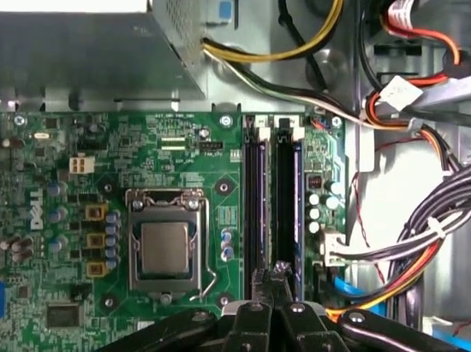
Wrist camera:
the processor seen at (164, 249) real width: 3 cm
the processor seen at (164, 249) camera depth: 22 cm
